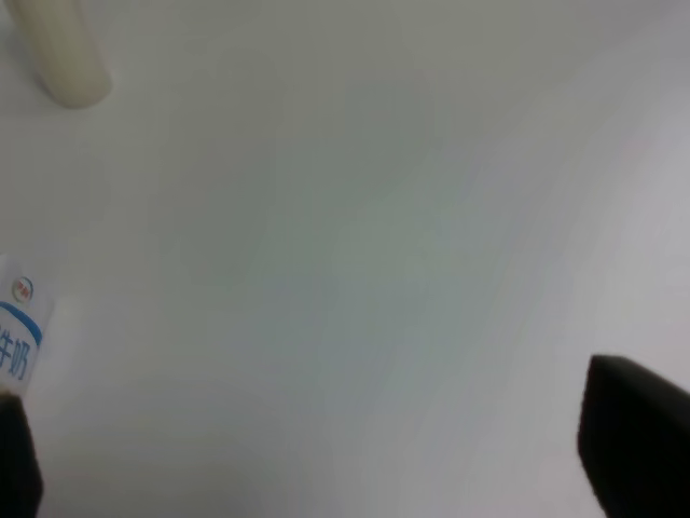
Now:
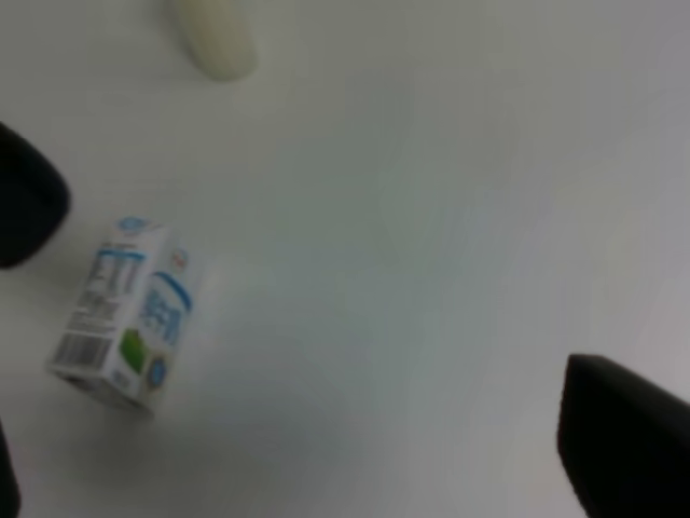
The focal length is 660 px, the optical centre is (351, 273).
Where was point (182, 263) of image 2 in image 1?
[27, 292]
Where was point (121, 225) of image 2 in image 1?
out of view
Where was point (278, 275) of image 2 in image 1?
[137, 298]
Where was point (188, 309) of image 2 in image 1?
[37, 339]
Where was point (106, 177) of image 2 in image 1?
out of view
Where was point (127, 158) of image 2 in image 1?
out of view
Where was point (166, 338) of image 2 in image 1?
[13, 372]
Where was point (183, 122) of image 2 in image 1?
[32, 151]
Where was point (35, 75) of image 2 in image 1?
out of view
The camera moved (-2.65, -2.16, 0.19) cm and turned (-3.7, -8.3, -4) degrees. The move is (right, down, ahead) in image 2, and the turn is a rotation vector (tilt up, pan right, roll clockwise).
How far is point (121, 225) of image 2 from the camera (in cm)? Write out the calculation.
In image 1: out of view, so can't triangulate
Depth by eye: about 41.3 cm
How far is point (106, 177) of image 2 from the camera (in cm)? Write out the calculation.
In image 1: out of view, so can't triangulate
Depth by eye: about 52.5 cm
